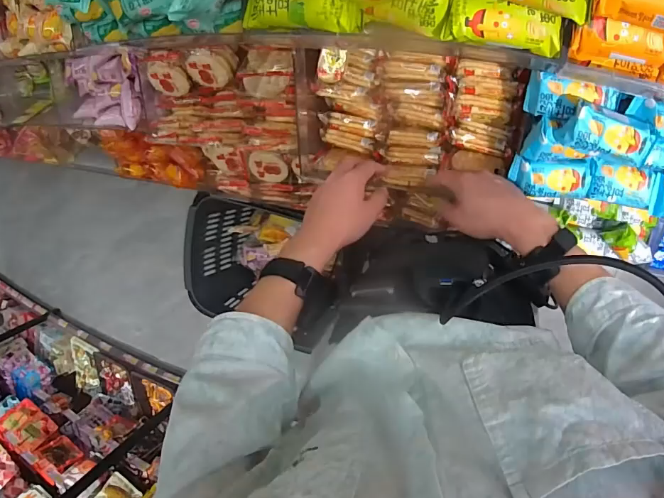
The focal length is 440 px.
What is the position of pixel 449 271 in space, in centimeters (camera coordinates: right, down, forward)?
(12.5, 2.4, 45.5)

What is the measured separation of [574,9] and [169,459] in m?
0.468

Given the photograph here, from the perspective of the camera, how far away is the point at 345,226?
1.638ft

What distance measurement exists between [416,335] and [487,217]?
15.9cm

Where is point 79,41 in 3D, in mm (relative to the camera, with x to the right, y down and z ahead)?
(-366, -274, 482)

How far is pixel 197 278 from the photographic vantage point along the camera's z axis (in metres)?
1.291

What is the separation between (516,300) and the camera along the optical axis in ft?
1.463

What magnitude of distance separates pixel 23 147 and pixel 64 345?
1234mm

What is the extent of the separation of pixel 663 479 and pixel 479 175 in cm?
38.7

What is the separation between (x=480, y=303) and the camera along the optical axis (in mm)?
426

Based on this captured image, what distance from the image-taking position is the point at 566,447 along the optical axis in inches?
8.57

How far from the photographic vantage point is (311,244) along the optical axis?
0.488m

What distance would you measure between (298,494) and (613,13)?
0.398m

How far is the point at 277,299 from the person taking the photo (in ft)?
1.463

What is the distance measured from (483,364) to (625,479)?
0.145 metres

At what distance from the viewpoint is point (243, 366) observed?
0.380 m

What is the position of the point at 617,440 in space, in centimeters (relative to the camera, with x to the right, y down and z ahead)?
(16.9, 12.3, 20.7)

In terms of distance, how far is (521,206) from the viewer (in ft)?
1.432
